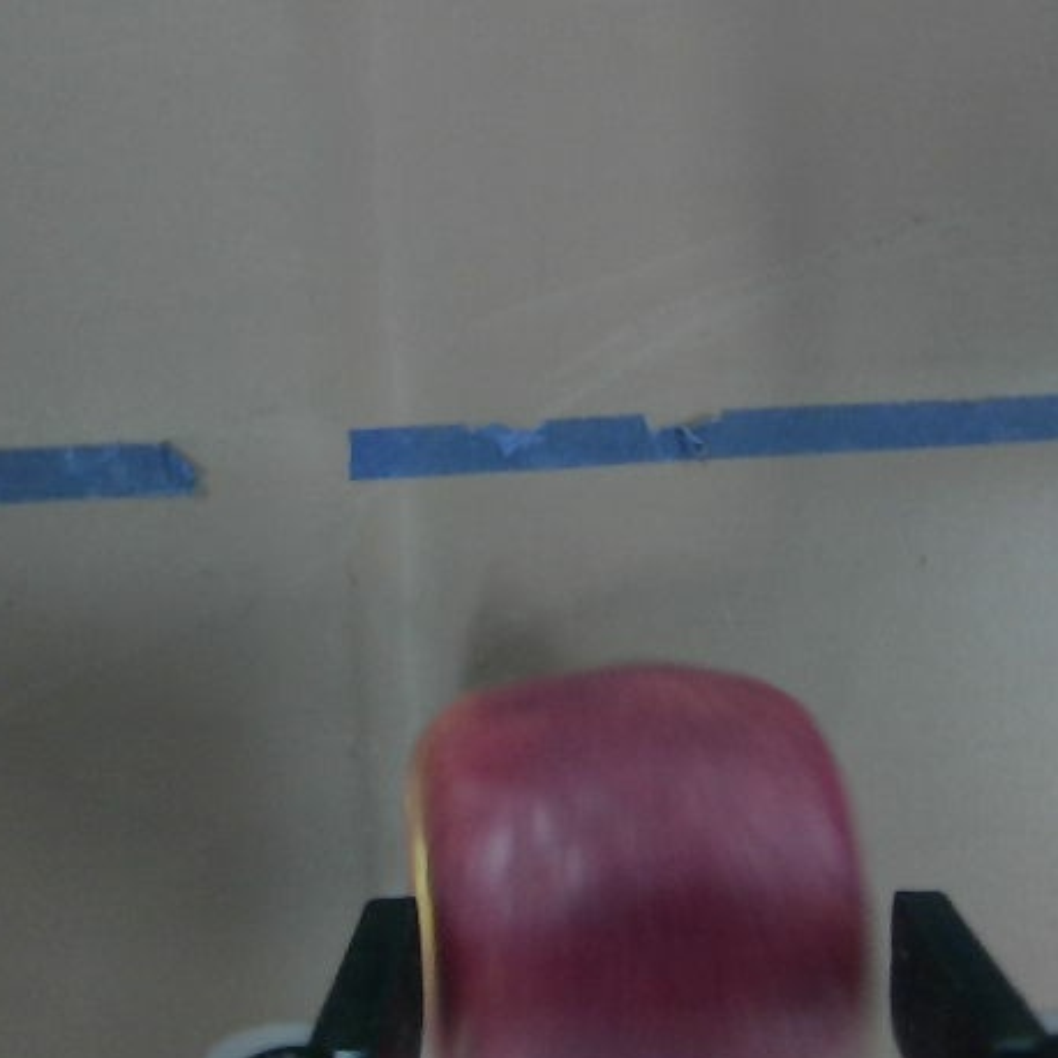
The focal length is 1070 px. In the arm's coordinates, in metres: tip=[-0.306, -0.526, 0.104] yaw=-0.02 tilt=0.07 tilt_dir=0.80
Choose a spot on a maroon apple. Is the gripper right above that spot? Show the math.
Maroon apple: pixel (638, 876)
Going straight down, the gripper lands at: (641, 900)
Error right in the image: about 0.000 m
Error up in the image: about 0.004 m
Image right, in the arm's axes = (cos(yaw), sin(yaw)) = (cos(-0.02), sin(-0.02)) = (1.000, -0.020)
Image up, in the arm's axes = (-sin(yaw), cos(yaw)) = (0.020, 1.000)
Move = error right * image right + error up * image up = 0.000 * (1.000, -0.020) + 0.004 * (0.020, 1.000) = (0.000, 0.004) m
New position = tip + move = (-0.306, -0.526) + (0.000, 0.004) = (-0.306, -0.522) m
Distance to move = sqrt(0.000^2 + 0.004^2) = 0.004 m
Lined up (within 0.02 m)? 0.004 < 0.02, so yes
